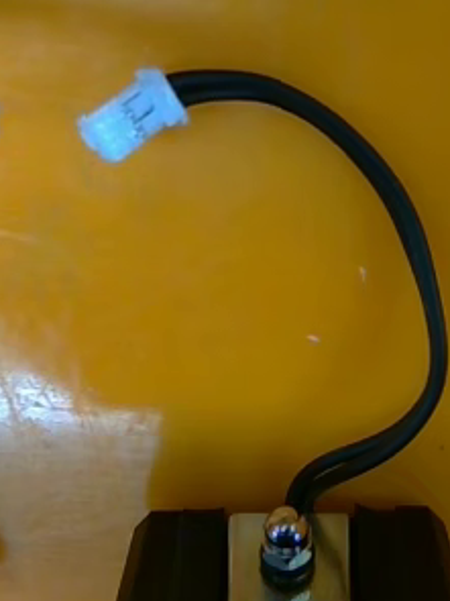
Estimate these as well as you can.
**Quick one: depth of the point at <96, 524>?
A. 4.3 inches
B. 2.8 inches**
A.

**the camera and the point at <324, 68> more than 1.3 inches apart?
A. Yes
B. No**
A.

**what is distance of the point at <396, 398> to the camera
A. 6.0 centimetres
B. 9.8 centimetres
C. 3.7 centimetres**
B.

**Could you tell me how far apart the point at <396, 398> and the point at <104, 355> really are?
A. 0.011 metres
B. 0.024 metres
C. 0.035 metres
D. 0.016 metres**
C.

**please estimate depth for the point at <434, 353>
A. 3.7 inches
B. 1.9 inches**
A.

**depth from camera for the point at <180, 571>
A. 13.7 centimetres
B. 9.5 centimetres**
B.

